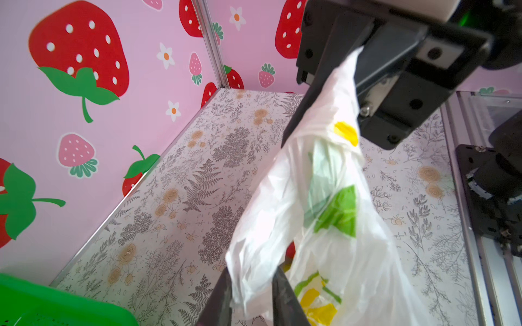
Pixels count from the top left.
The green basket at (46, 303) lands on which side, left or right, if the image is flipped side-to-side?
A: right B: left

A

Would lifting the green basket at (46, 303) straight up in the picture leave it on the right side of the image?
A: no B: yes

A

